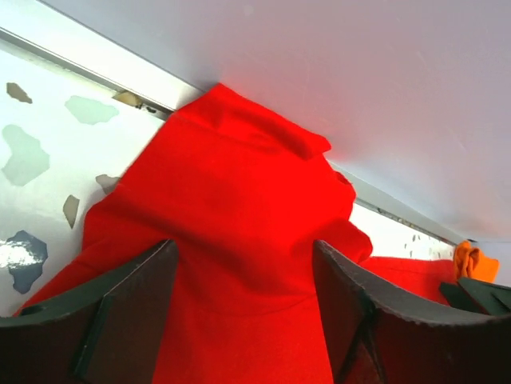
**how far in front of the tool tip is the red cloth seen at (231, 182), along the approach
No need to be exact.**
Close to 5 cm.

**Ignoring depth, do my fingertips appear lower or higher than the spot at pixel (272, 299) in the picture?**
In the picture, the fingertips appear higher than the spot at pixel (272, 299).

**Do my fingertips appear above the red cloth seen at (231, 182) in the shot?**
No.

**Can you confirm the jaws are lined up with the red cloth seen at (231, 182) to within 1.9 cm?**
Yes

